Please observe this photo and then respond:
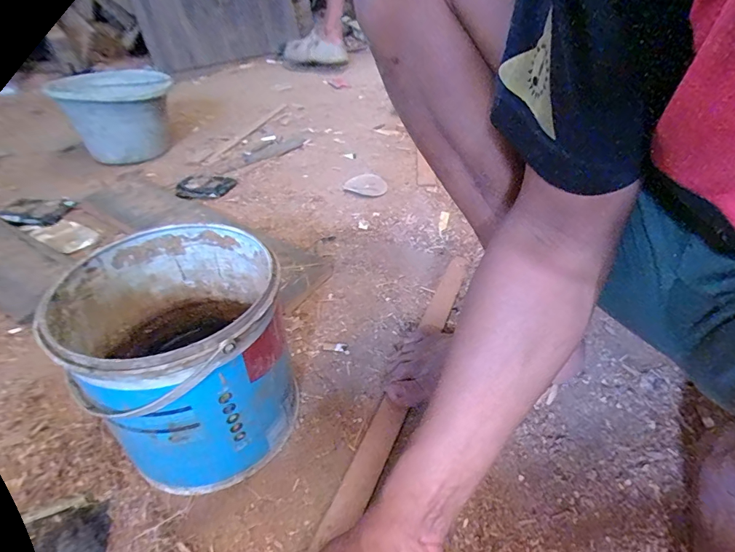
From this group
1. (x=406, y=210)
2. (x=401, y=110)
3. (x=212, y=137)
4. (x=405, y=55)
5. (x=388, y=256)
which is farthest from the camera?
(x=212, y=137)

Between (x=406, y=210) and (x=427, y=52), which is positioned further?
(x=406, y=210)

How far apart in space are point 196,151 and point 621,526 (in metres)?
1.122

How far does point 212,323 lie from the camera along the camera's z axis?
50.8cm

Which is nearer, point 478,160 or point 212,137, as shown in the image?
point 478,160

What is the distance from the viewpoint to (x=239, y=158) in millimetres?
1053

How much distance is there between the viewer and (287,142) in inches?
44.38

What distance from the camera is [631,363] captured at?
0.531 metres

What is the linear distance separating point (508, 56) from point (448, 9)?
65 millimetres

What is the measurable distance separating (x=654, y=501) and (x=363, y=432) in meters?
0.288

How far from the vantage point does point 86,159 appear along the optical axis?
1.047m

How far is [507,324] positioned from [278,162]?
2.749 feet

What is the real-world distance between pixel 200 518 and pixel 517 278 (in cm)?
35.7

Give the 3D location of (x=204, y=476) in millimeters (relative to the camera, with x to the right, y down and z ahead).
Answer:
(-152, 186, 390)

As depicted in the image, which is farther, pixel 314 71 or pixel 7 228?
pixel 314 71

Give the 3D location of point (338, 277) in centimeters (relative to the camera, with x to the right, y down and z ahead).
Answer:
(-4.5, 0.2, 66.5)

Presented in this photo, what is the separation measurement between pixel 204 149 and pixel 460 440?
40.93 inches

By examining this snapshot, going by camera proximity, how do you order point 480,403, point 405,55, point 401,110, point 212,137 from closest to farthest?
point 480,403
point 405,55
point 401,110
point 212,137

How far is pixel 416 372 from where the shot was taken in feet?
1.576

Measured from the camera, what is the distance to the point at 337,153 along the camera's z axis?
1.058m

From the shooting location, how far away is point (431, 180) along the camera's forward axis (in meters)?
0.922

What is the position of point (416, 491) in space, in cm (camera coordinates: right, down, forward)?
(3.5, 15.2, 29.6)

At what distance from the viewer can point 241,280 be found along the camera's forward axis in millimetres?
467
